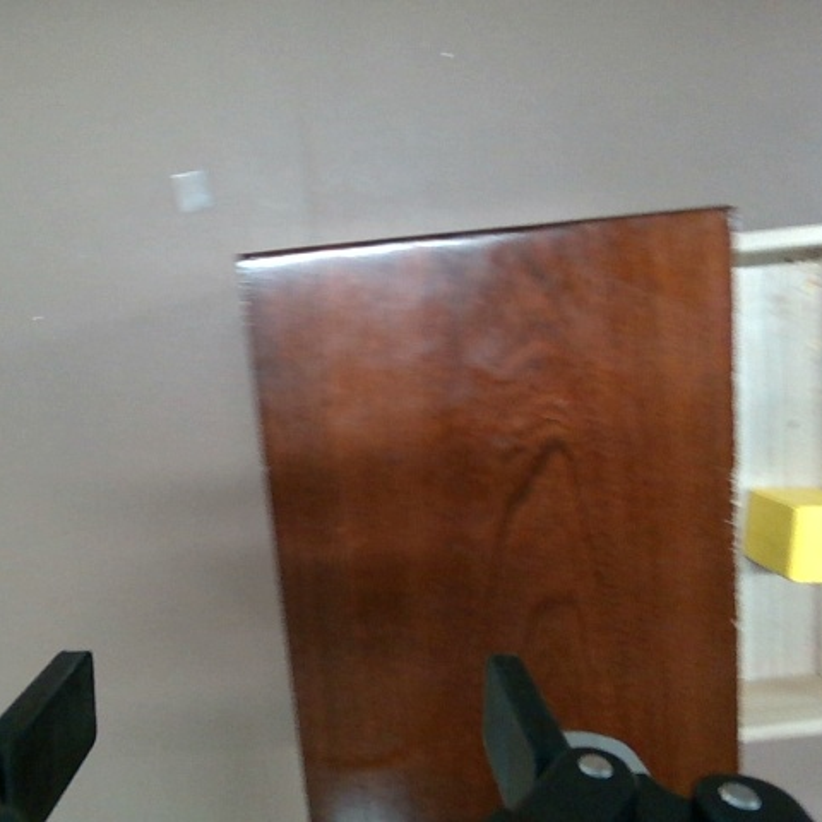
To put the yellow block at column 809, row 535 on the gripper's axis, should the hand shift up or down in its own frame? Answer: Down.
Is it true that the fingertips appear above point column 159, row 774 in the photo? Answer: Yes.
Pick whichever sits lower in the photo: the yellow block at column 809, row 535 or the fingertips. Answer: The fingertips.
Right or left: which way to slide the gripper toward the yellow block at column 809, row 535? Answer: Right.
